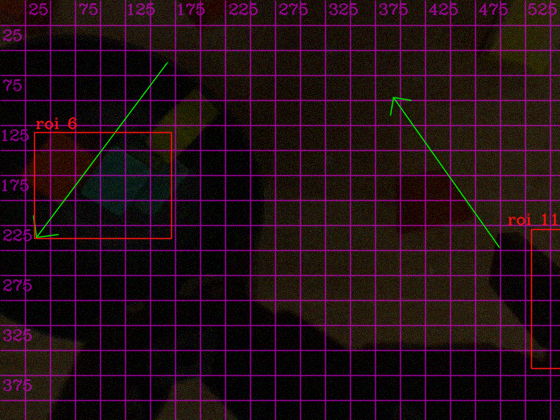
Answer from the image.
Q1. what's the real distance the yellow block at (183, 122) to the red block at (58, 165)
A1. The straight-line distance between the yellow block at (183, 122) and the red block at (58, 165) is 0.077 m.

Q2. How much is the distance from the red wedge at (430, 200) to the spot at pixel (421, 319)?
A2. The distance separating the red wedge at (430, 200) and the spot at pixel (421, 319) is roughly 0.121 m.

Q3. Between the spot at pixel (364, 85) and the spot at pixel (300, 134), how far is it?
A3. From the spot at pixel (300, 134) to the spot at pixel (364, 85) it is 0.053 m.

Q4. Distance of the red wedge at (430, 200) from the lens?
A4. The red wedge at (430, 200) sits 0.298 m from the camera.

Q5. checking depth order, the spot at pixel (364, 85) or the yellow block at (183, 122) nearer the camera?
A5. In the comparison between the spot at pixel (364, 85) and the yellow block at (183, 122), the closer to the camera is the yellow block at (183, 122).

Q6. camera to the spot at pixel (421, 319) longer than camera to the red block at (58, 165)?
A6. Yes.

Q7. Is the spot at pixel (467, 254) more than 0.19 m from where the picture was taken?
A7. Yes.

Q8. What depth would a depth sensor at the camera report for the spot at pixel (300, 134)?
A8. Along the camera's viewing axis, the spot at pixel (300, 134) is 0.298 m out.

